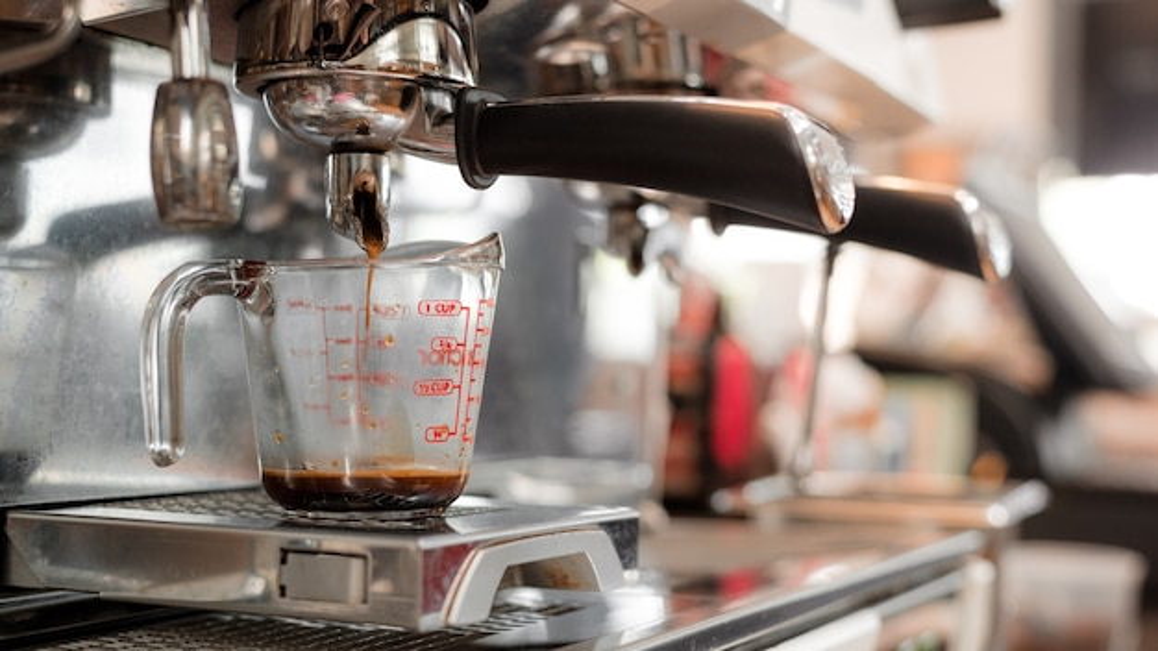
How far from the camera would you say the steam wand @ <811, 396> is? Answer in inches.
Close to 42.5 in.
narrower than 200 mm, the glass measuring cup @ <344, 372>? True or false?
True.
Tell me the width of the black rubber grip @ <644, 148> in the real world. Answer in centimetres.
2.9 cm or so.
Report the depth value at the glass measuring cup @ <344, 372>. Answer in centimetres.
The camera is 75.1 cm from the glass measuring cup @ <344, 372>.
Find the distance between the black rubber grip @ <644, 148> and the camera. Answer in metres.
Estimated at 0.755 m.
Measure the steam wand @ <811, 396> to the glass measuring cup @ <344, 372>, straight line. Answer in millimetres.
Around 375 mm.
